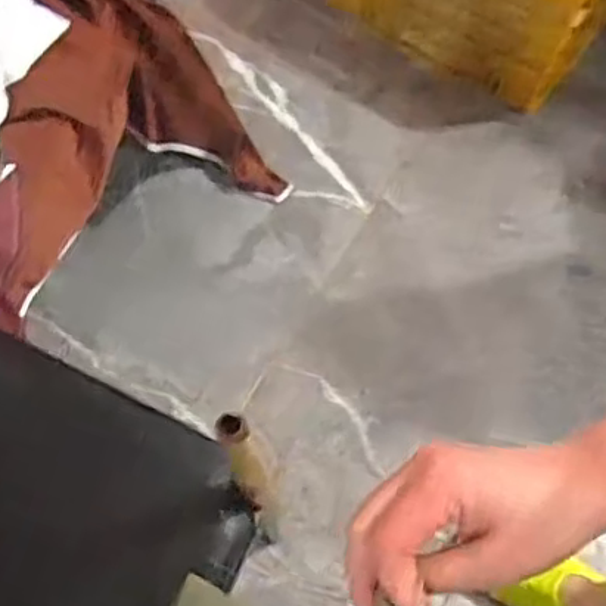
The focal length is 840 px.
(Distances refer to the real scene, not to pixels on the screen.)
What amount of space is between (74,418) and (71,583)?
20.6 cm

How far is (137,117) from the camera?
136.8 cm

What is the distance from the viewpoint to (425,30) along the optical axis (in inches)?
71.20

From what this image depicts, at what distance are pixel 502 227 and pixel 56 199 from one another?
85.0cm

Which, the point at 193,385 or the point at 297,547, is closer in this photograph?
the point at 297,547

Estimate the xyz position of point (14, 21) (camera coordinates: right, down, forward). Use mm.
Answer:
(-391, -382, 1120)

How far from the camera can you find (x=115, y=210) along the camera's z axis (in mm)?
1628

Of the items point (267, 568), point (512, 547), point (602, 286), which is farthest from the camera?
point (602, 286)

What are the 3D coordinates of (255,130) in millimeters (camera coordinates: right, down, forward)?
(-97, -348, 1704)

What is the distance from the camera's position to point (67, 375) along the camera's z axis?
965 mm

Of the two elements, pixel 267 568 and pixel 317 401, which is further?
pixel 317 401

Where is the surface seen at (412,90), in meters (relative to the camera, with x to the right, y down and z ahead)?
(0.242, -0.474, 1.914)

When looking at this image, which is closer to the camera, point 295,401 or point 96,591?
point 96,591

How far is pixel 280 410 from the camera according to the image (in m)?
1.416

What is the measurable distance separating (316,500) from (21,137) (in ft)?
2.381

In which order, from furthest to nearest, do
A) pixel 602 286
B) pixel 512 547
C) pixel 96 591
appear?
1. pixel 602 286
2. pixel 96 591
3. pixel 512 547

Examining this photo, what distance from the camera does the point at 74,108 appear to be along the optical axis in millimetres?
1163

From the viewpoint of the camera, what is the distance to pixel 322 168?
66.69 inches

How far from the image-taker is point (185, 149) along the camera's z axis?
5.167ft

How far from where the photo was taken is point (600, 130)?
1.724 m

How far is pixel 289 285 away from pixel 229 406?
10.07 inches

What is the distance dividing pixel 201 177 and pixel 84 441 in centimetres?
77.3

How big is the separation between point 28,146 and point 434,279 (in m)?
0.785
